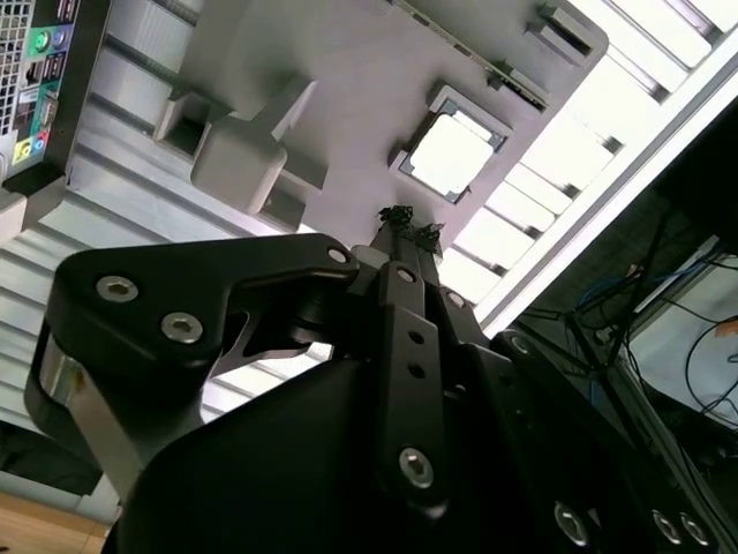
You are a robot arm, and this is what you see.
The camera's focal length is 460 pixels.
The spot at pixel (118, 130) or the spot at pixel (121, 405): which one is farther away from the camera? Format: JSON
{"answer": "spot at pixel (118, 130)"}
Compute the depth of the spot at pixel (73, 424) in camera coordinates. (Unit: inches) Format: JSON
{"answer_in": 3.2}
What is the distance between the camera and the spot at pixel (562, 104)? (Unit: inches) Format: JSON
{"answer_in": 11.4}
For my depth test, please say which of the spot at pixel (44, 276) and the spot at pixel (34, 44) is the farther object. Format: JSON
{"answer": "spot at pixel (44, 276)"}
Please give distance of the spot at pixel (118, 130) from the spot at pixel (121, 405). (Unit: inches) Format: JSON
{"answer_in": 11.8}
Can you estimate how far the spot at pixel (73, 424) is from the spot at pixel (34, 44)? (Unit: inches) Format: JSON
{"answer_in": 9.8}
